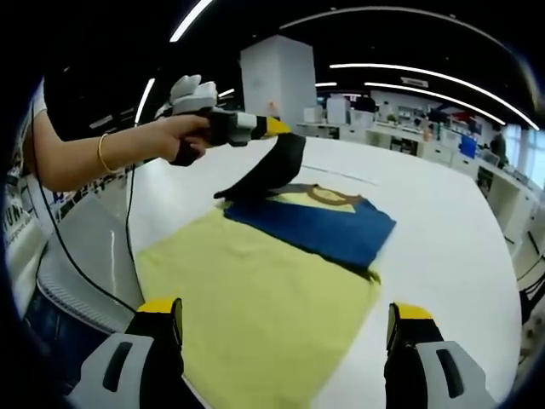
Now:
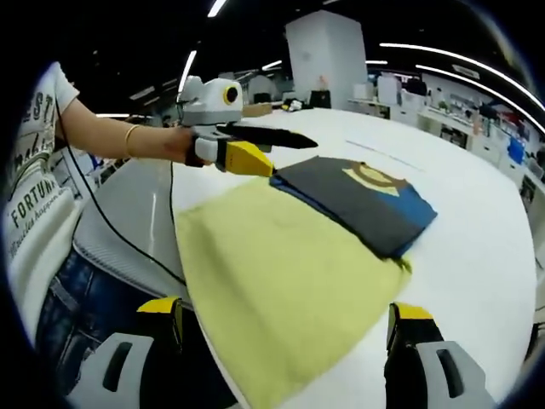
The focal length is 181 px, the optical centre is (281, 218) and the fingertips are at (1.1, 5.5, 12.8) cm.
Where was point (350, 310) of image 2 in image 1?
[327, 329]
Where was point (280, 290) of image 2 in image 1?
[251, 320]
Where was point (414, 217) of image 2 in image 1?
[374, 229]
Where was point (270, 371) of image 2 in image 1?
[259, 401]
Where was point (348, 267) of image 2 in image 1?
[316, 287]
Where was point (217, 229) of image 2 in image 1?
[177, 266]
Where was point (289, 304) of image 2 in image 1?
[263, 333]
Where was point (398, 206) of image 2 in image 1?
[356, 222]
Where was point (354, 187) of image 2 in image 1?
[309, 209]
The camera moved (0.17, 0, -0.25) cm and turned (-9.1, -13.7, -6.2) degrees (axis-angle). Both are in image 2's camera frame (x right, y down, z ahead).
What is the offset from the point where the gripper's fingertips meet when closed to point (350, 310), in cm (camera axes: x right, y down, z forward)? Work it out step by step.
Same point in image 1: (327, 329)
Lens distortion: too large to triangulate
Depth ≈ 15.9 cm
Right of the camera ≈ 7.1 cm
Down from the camera ≈ 9.5 cm
Offset = (right, down, depth) - fingertips = (7.1, 9.5, 15.9) - (1.1, 5.5, 12.8) = (6.0, 4.0, 3.1) cm
Between the fingers? no
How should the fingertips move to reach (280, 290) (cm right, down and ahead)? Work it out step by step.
Same point in image 1: (251, 320)
Lens distortion: too large to triangulate
Depth ≈ 19.4 cm
Right of the camera ≈ -0.1 cm
Down from the camera ≈ 8.3 cm
Offset = (right, down, depth) - fingertips = (-0.1, 8.3, 19.4) - (1.1, 5.5, 12.8) = (-1.2, 2.8, 6.6) cm
Between the fingers? no
